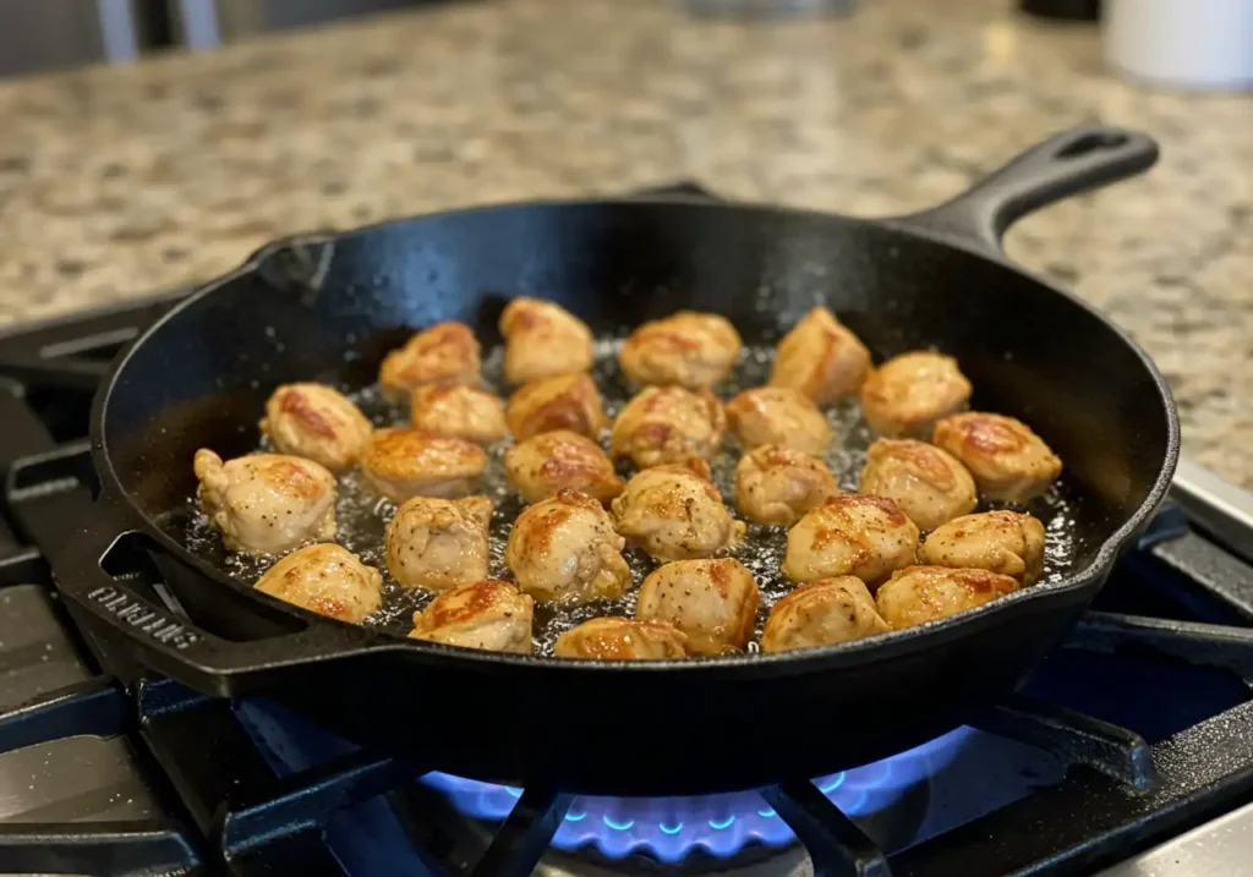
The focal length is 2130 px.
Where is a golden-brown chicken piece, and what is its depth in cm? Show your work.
Position in the image: (266, 500)
Edge pixels: (200, 487), (333, 514)
Size in the image = sqrt((333 - 200)^2 + (514 - 487)^2) = 136 px
Real size ≈ 4.2 cm
Distance from the camera = focal length * real size / size in the image = 2130 * 4.2 / 136 = 65.8 cm
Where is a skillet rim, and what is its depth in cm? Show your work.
Position in the image: (729, 661)
Edge pixels: (98, 458), (1165, 487)
Size in the image = sqrt((1165 - 98)^2 + (487 - 458)^2) = 1067 px
Real size ≈ 26.2 cm
Distance from the camera = focal length * real size / size in the image = 2130 * 26.2 / 1067 = 52.3 cm
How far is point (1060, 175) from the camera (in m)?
0.73
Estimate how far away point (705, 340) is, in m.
0.75
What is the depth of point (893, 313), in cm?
76.6
